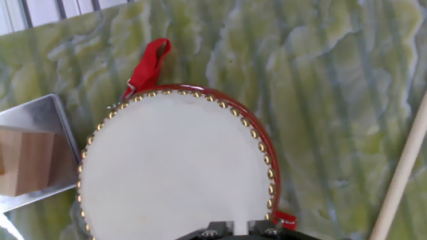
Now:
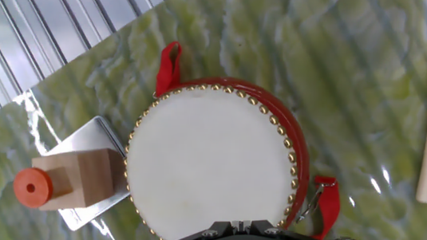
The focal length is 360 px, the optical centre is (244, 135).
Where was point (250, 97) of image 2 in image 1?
[244, 117]
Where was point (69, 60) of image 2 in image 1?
[35, 25]
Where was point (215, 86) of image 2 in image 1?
[211, 96]
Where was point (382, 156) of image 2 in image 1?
[342, 204]
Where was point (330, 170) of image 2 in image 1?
[290, 207]
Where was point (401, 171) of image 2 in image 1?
[356, 222]
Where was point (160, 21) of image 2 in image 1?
[153, 13]
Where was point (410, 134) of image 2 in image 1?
[371, 189]
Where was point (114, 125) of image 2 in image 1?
[68, 109]
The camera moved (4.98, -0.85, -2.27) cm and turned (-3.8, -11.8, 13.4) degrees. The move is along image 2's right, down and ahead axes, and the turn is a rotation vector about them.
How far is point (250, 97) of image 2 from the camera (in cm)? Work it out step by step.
In image 1: (244, 117)
Lens distortion: small
Corrected for the turn = (244, 117) rotated by (3.8, 11.8, -13.4) degrees = (312, 84)
Parallax in x = 312 - 250 = 62 px
Pixels from centre = 312 - 244 = 68 px
Depth = (focal length · move right - pixels from centre · move ahead) / parallax = (360 · 4.98 - 68 · (-2.27)) / 62 = (1792.8 - (-154.36)) / 62 = 1947.16 / 62 = 31.4 cm
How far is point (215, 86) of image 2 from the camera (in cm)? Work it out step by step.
In image 1: (211, 96)
Lens distortion: small
Corrected for the turn = (211, 96) rotated by (3.8, 11.8, -13.4) degrees = (274, 72)
Parallax in x = 274 - 215 = 59 px
Pixels from centre = 274 - 244 = 30 px
Depth = (focal length · move right - pixels from centre · move ahead) / parallax = (360 · 4.98 - 30 · (-2.27)) / 59 = (1792.8 - (-68.1)) / 59 = 1860.9 / 59 = 31.5 cm
